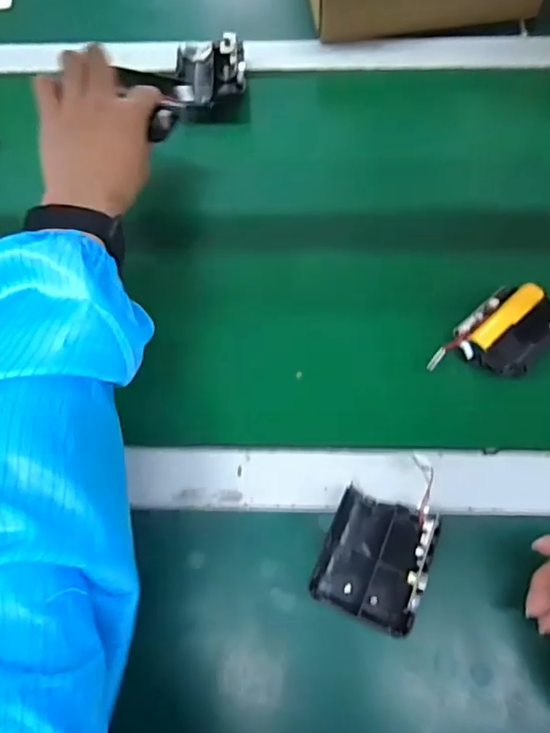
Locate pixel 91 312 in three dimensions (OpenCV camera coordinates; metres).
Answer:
(-0.103, -0.030, 0.317)

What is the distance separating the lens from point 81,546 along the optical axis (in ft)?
0.863

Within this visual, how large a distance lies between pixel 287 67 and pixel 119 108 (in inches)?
9.65

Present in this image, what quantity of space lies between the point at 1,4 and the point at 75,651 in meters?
0.716

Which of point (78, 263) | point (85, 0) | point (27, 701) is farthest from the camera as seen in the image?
point (85, 0)

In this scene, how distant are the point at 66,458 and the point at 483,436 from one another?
2.534 ft

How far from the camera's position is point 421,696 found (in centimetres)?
35.7

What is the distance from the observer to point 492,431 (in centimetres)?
90.0

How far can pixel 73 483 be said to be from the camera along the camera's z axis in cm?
27.7

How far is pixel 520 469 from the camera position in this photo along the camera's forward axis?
399mm

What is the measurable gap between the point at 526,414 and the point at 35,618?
0.802m

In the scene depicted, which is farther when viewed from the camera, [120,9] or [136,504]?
[120,9]

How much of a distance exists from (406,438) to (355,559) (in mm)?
583

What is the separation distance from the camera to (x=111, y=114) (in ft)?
1.346

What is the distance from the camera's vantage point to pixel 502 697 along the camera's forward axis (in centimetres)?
34.8

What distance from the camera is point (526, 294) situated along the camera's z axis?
43.7 centimetres

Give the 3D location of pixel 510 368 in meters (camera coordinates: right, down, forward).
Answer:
(0.177, 0.002, 0.413)

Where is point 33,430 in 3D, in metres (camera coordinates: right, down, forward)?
(-0.121, 0.032, 0.283)

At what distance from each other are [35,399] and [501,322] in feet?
1.092

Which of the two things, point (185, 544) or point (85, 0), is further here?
point (85, 0)

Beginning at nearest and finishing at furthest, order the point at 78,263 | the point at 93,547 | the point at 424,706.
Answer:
the point at 93,547
the point at 78,263
the point at 424,706

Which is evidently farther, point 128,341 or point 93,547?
point 128,341

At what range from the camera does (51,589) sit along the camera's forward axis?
25.2cm
